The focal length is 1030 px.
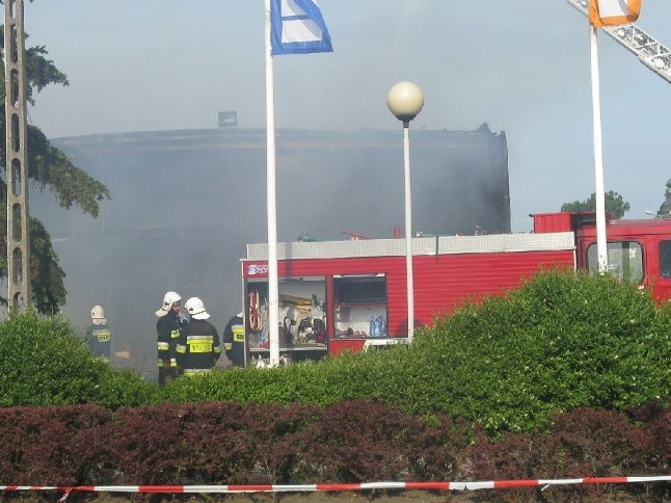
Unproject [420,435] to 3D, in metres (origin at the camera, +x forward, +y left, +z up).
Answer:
(9.42, -0.77, -1.68)

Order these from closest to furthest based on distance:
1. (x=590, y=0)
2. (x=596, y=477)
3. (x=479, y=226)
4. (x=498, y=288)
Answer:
(x=596, y=477) → (x=590, y=0) → (x=498, y=288) → (x=479, y=226)

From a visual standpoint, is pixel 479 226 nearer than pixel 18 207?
No

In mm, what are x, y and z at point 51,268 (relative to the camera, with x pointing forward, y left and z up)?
(19105, 5274, -318)

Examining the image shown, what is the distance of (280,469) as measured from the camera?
9.63 m

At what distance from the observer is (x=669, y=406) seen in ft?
31.0

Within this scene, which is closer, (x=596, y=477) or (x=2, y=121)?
(x=596, y=477)

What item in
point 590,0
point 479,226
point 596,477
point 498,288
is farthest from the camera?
point 479,226

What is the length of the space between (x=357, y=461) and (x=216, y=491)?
1298mm

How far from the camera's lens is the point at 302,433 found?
9562 millimetres

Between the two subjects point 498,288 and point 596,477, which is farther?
point 498,288

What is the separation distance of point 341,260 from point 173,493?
26.1 feet

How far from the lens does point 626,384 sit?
9.70m

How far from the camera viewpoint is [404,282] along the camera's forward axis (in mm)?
16888

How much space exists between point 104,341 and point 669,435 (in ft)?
56.4

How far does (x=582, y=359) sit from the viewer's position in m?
9.74

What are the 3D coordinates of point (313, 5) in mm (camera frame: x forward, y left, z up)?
(12798, 277, 3048)

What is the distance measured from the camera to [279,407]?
9.76 meters

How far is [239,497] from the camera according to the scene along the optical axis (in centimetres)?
961

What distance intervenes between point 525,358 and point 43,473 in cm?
461

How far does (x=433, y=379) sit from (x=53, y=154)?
11634 mm

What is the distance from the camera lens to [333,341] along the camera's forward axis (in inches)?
663

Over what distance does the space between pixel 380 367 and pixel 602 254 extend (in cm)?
402
